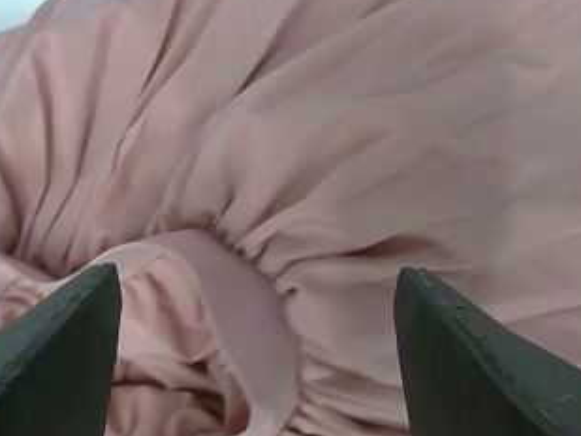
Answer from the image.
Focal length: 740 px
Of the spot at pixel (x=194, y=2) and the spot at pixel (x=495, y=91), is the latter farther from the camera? No.
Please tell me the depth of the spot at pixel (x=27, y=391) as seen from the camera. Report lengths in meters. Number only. 0.092
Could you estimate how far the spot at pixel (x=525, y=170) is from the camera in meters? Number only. 0.259
